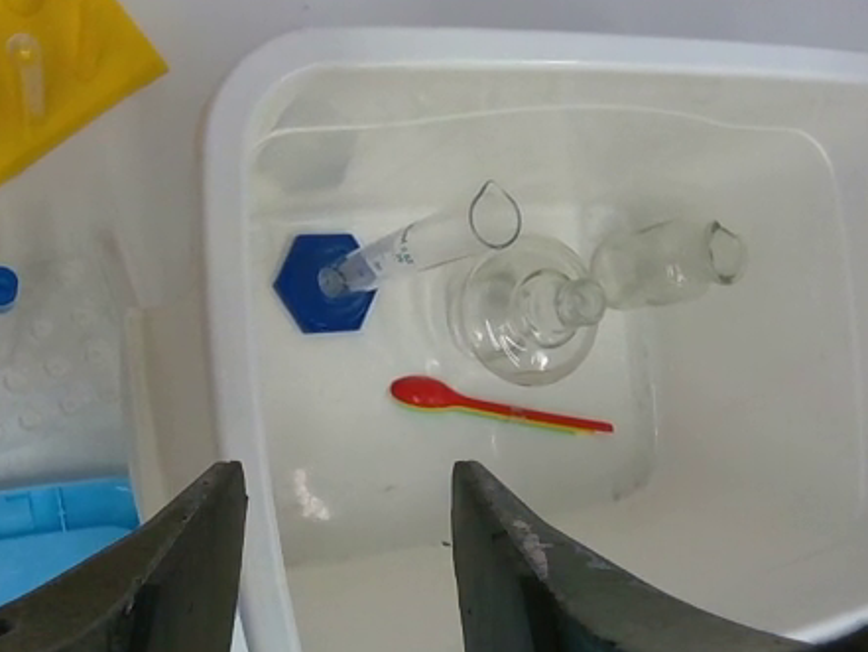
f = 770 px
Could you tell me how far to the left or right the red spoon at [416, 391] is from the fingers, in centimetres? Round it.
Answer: 4cm to the right
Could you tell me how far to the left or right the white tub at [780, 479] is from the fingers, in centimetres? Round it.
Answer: 23cm to the right
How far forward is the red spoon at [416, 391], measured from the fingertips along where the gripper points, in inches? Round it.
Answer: 7in
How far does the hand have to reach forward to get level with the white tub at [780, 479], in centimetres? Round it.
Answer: 14cm
